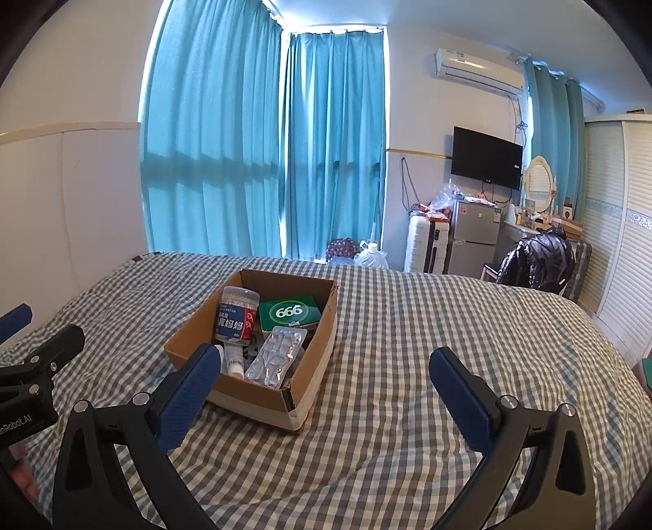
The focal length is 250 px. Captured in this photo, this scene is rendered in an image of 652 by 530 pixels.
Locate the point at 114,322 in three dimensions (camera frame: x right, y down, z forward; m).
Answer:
(-0.483, 0.111, 0.416)

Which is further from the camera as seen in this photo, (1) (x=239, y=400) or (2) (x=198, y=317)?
(2) (x=198, y=317)

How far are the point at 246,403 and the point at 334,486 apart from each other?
0.467ft

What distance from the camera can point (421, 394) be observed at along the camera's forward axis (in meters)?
0.321

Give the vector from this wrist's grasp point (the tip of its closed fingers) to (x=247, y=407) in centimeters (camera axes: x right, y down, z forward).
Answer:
(-9.3, 12.1, 12.9)

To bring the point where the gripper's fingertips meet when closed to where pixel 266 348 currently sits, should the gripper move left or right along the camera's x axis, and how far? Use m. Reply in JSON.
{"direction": "left", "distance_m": 0.078}

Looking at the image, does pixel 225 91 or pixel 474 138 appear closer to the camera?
pixel 225 91

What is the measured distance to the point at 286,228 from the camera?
93.08 inches

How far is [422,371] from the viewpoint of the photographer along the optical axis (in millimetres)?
357

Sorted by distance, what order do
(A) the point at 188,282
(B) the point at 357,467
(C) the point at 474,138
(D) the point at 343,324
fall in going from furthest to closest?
(C) the point at 474,138, (A) the point at 188,282, (D) the point at 343,324, (B) the point at 357,467

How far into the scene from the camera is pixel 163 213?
90.0 cm

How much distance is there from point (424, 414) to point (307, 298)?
25.7 centimetres

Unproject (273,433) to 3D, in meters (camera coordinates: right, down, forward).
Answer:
(-0.068, 0.208, 0.275)

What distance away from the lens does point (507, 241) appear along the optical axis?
69.31 inches

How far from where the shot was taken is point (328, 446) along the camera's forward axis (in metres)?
0.257

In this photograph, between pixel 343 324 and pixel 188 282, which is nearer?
pixel 343 324

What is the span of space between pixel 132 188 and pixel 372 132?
6.480 feet

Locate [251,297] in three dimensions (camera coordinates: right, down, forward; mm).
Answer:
(-116, 37, 382)

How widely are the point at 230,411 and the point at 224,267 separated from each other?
47.0 cm

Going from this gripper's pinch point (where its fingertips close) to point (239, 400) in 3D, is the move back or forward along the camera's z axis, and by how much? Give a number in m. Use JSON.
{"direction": "forward", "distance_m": 0.127}

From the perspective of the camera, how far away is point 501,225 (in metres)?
1.765

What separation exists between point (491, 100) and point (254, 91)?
2.026m

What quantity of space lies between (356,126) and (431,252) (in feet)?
4.238

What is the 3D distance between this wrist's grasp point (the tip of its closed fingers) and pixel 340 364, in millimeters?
275

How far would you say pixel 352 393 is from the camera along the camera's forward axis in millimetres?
336

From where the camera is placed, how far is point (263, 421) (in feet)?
0.887

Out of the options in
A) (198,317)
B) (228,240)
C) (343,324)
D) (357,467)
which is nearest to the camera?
(357,467)
